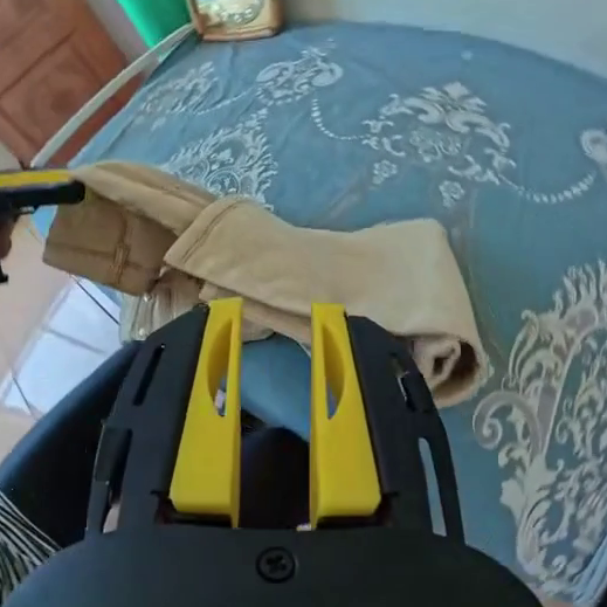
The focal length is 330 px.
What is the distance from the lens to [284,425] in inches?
15.77

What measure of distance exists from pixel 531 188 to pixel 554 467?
0.433 m

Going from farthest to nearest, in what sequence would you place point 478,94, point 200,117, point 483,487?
1. point 200,117
2. point 478,94
3. point 483,487

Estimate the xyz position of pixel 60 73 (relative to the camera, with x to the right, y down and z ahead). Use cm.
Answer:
(-154.1, -152.9, 146.0)

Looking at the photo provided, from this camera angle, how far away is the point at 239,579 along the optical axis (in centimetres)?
4.1

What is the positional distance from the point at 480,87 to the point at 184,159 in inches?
28.55

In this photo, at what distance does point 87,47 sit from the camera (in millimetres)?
1479

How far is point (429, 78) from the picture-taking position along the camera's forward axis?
649 millimetres

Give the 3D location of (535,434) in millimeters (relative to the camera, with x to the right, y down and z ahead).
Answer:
(285, 155, 327)

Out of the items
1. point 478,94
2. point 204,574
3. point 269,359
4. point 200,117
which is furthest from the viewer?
point 200,117

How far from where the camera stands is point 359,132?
2.026 ft

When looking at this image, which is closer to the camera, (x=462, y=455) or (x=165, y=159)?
(x=462, y=455)

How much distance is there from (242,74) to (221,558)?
3.663ft

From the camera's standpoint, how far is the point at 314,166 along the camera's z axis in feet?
1.986

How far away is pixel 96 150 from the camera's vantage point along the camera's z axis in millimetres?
911

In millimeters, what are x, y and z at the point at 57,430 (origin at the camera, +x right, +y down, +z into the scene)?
(-357, 186, 375)

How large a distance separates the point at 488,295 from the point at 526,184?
24.1 centimetres

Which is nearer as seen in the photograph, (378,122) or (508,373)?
(508,373)

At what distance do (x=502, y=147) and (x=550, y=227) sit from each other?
0.628 feet

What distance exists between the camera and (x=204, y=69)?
0.953 metres

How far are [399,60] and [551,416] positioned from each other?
33.57 inches

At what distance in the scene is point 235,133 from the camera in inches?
28.53

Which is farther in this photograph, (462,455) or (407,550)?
(462,455)
